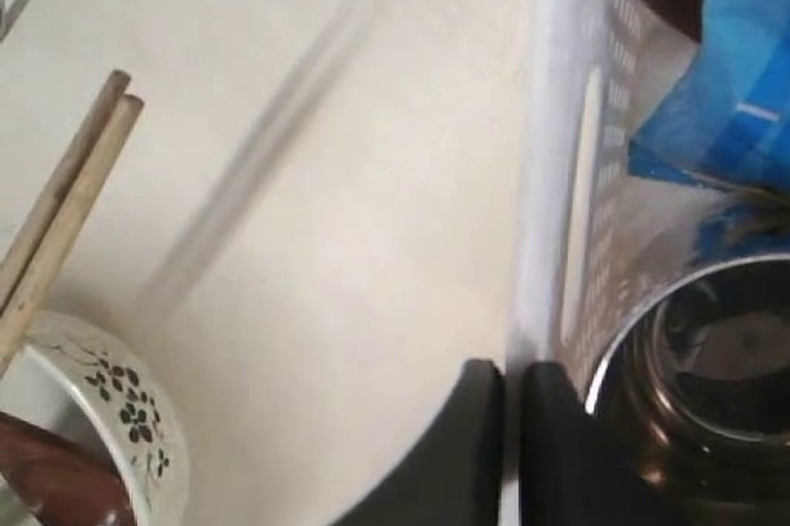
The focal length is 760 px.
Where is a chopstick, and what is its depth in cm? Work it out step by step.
Location: (50, 232)
Endpoints: (33, 209), (77, 232)
Apparent size = sqrt((77 - 33)^2 + (232 - 209)^2) = 50 px
True size ≈ 1.2 cm
Depth = focal length * true size / apparent size = 760 * 1.2 / 50 = 18.2 cm
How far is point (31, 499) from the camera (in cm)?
24.9
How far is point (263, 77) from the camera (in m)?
0.226
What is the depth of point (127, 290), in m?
0.255
